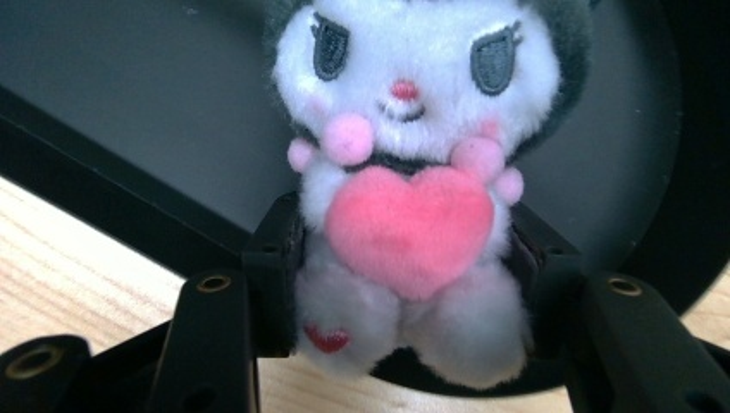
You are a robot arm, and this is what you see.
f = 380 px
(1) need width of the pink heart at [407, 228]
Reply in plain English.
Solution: Width-wise, the pink heart at [407, 228] comes in at 25 millimetres.
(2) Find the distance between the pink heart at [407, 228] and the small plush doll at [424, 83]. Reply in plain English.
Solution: Straight-line distance, the pink heart at [407, 228] to the small plush doll at [424, 83]: 23 millimetres.
